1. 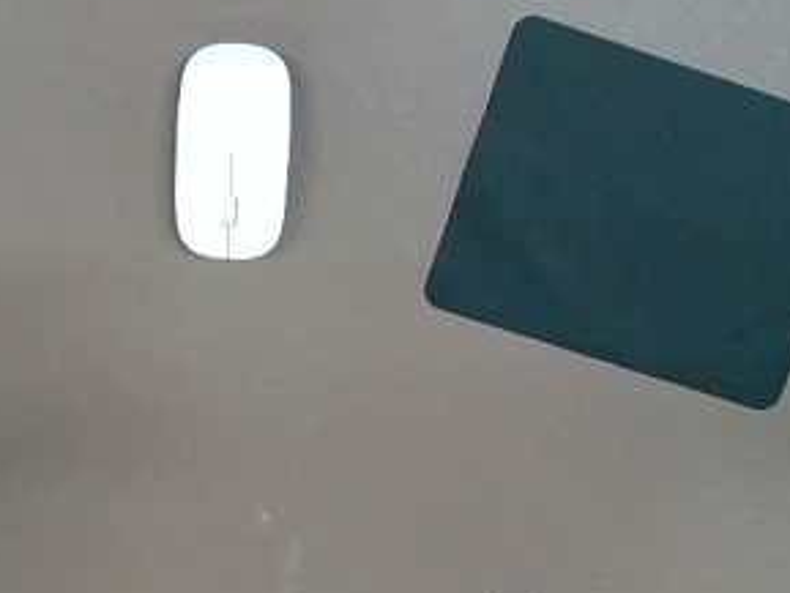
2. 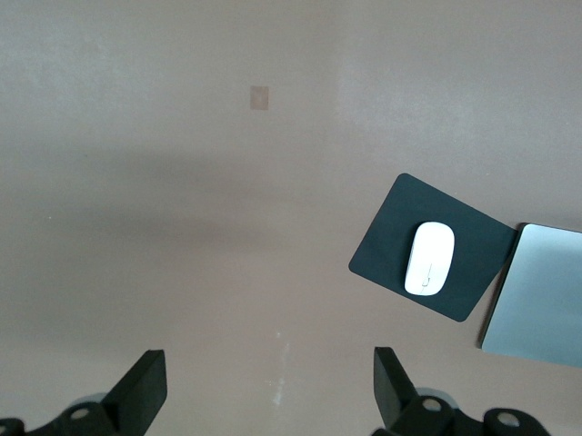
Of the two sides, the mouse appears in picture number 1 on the left.
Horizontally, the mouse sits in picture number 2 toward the right.
